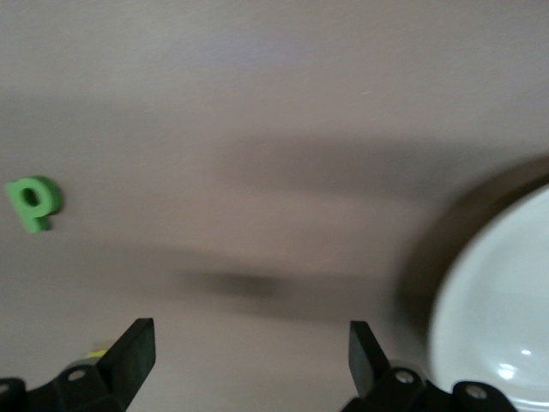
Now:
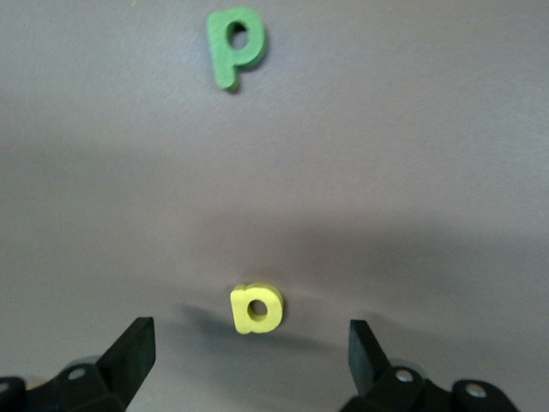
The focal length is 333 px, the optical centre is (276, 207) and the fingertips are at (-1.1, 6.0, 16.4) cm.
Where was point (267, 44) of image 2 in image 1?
[61, 195]
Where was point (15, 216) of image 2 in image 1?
out of view
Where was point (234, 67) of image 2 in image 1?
[35, 218]
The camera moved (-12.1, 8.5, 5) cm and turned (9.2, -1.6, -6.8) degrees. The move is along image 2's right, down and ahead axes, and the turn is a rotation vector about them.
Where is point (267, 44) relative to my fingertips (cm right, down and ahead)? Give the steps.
In image 1: (61, 195)
Lens distortion: small
Corrected for the turn = (61, 195) rotated by (-9.2, 1.6, 6.8) degrees = (73, 224)
Shift in x = 73 - 267 = -194 px
Pixels from centre = 73 - 276 = -203 px
Depth = (focal length * move right - pixels from centre * move ahead) / shift = (333 * (-12.1) - (-203) * 5) / (-194) = (-4029.3 - (-1015)) / (-194) = -3014.3 / (-194) = 15.5 cm
Right of the camera = (x - centre x) * depth / focal length = (267 - 276) * 15.5 / 333 = -0.4 cm
Down from the camera = (y - centre y) * depth / focal length = (44 - 207) * 15.5 / 333 = -7.6 cm
From the fingertips = (right, down, depth) - fingertips = (-0.4, -7.6, 15.5) - (-1.1, 6.0, 16.4) = (0.7, -13.6, -0.9) cm
Would the fingertips close on that exact spot? no
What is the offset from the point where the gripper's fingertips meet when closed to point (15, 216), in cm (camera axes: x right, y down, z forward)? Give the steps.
In image 1: out of view, so can't triangulate
Depth by eye ~ 17.8 cm
Right of the camera = (x - centre x) * depth / focal length = (15 - 276) * 17.8 / 333 = -14.0 cm
Down from the camera = (y - centre y) * depth / focal length = (216 - 207) * 17.8 / 333 = 0.5 cm
From the fingertips = (right, down, depth) - fingertips = (-14.0, 0.5, 17.8) - (-1.1, 6.0, 16.4) = (-12.9, -5.5, 1.4) cm
Would the fingertips close on that exact spot? no
